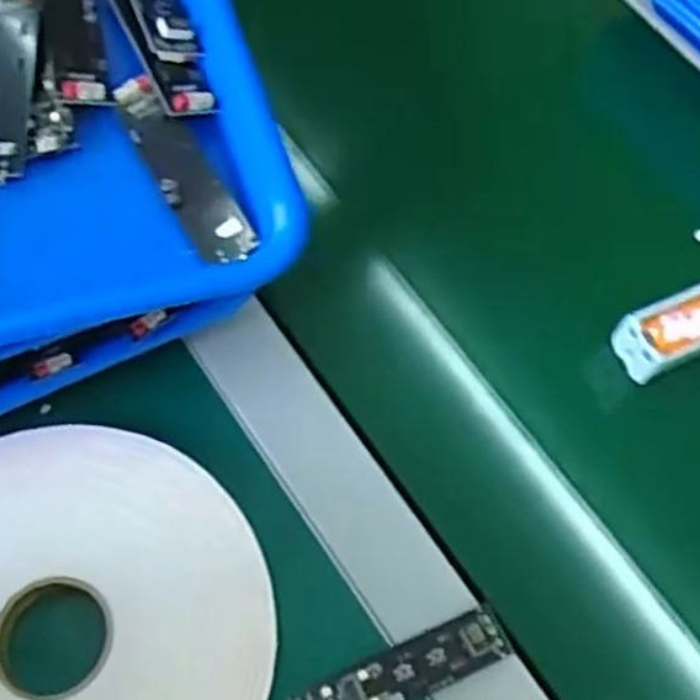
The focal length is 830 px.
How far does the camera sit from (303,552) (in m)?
0.359

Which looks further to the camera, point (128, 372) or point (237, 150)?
point (128, 372)

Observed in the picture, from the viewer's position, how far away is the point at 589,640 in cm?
123.6

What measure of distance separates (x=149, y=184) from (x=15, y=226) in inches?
2.18

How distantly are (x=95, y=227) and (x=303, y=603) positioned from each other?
0.582ft

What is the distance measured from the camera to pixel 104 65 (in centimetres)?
35.5

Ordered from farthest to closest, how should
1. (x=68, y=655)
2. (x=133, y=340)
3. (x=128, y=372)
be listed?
(x=128, y=372), (x=133, y=340), (x=68, y=655)

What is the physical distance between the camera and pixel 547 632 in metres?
1.211

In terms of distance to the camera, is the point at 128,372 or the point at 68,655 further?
the point at 128,372

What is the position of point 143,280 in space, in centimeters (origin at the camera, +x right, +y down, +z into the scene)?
(-8.1, -2.7, 32.4)

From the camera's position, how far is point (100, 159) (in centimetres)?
34.3

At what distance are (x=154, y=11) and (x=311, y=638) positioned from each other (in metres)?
0.278

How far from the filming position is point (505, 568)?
3.849ft

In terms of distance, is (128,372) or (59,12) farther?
(128,372)

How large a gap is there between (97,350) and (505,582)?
94.8 centimetres

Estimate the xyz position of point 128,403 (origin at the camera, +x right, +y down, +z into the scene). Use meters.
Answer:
(-0.108, 0.026, 0.400)

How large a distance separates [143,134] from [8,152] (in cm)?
5.4

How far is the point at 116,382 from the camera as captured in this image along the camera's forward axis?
0.399 metres

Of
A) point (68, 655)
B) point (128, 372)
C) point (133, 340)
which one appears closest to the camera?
point (68, 655)

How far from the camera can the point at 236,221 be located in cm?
33.0

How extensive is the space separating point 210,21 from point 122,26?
0.131 ft

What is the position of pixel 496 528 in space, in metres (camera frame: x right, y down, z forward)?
(0.204, 0.249, 1.167)

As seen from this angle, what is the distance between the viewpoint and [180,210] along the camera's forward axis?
0.333 metres
